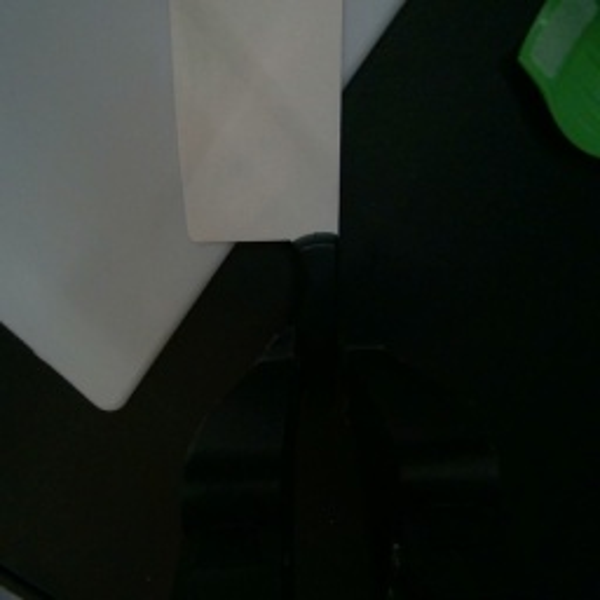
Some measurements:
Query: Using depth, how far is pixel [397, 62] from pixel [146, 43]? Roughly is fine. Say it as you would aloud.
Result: Eight centimetres.
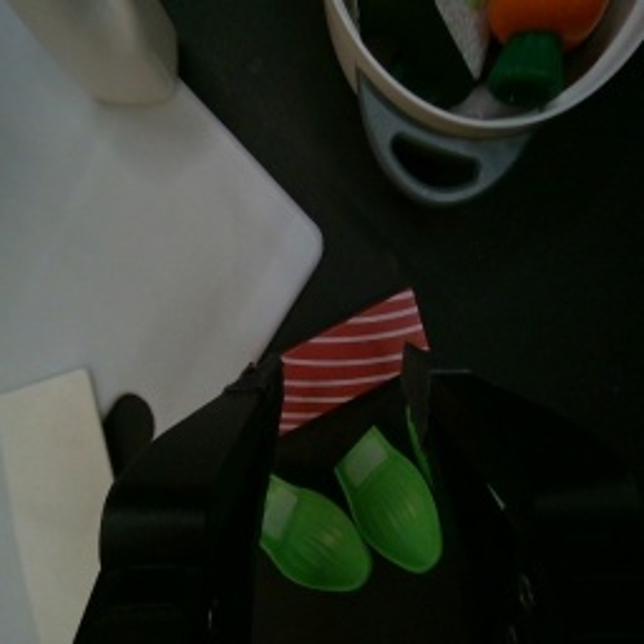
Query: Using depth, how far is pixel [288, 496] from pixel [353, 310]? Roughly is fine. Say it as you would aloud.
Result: Seven centimetres.
